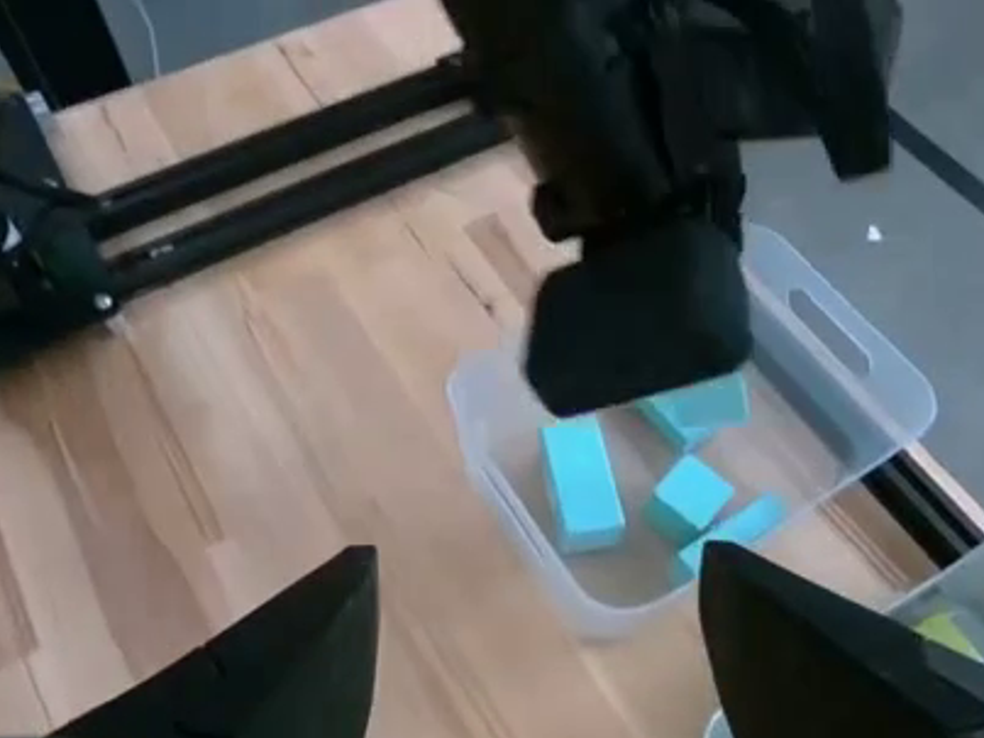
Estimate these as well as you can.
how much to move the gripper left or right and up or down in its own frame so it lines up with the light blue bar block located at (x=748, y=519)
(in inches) Right by 4.7 in / down by 4.4 in
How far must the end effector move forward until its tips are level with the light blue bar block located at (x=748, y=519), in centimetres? Approx. 24.5 cm
